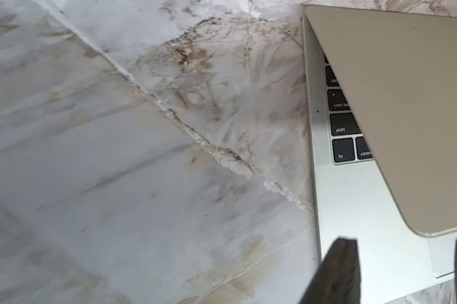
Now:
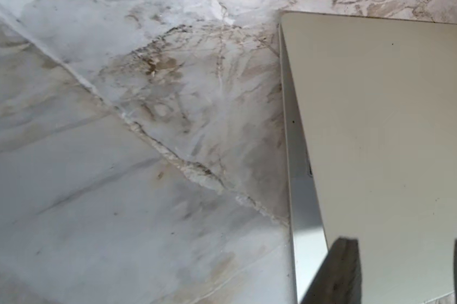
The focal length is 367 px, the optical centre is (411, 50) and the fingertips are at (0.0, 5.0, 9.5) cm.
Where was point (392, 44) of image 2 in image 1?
[416, 33]
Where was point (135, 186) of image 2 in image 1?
[171, 169]
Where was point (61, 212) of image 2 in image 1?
[103, 192]
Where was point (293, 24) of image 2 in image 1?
[318, 15]
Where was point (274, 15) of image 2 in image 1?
[297, 9]
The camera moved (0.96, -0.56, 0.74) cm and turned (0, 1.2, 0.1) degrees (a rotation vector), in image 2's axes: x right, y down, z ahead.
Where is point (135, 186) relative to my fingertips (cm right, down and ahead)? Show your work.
Same point in image 1: (171, 169)
Lens distortion: small
Corrected for the turn = (171, 169) rotated by (0, -1.2, -0.1) degrees = (160, 171)
Disparity in x = 160 - 135 = 25 px
Pixels from centre = 160 - 411 = -251 px
Depth = (focal length * move right - pixels from centre * move ahead) / disparity = (367 * 0.96 - (-251) * 0.74) / 25 = (352.32 - (-185.74)) / 25 = 538.06 / 25 = 21.5 cm
Right of the camera: about -16.2 cm
Down from the camera: about 7.4 cm
Offset = (right, down, depth) - fingertips = (-16.2, 7.4, 21.5) - (0.0, 5.0, 9.5) = (-16.2, 2.4, 12.0) cm
If I closed now, would that point be between the fingertips? no
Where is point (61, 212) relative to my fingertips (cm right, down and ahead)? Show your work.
Same point in image 1: (103, 192)
Lens distortion: small
Corrected for the turn = (103, 192) rotated by (0, -1.2, -0.1) degrees = (90, 195)
Disparity in x = 90 - 61 = 29 px
Pixels from centre = 90 - 411 = -321 px
Depth = (focal length * move right - pixels from centre * move ahead) / disparity = (367 * 0.96 - (-321) * 0.74) / 29 = (352.32 - (-237.54)) / 29 = 589.86 / 29 = 20.3 cm
Right of the camera: about -19.4 cm
Down from the camera: about 8.4 cm
Offset = (right, down, depth) - fingertips = (-19.4, 8.4, 20.3) - (0.0, 5.0, 9.5) = (-19.4, 3.4, 10.8) cm
If I closed now, would that point be between the fingertips? no
